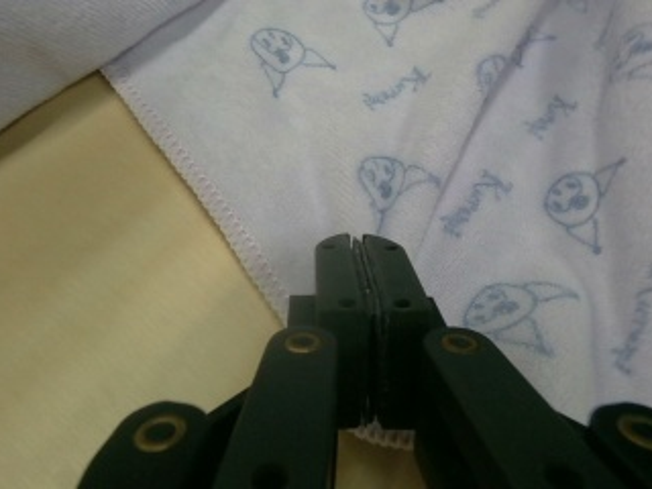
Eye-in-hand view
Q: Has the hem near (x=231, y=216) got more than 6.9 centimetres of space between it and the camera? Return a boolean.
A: True
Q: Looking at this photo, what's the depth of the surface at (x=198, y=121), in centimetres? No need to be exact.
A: About 14 centimetres from the camera.
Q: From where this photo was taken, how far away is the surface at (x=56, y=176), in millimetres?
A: 136 millimetres.
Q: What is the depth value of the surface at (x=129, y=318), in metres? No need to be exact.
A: The surface at (x=129, y=318) sits about 0.12 metres away.
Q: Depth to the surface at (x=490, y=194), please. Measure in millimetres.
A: It's 149 millimetres away.
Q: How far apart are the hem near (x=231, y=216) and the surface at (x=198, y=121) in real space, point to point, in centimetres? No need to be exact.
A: Roughly 4 centimetres.
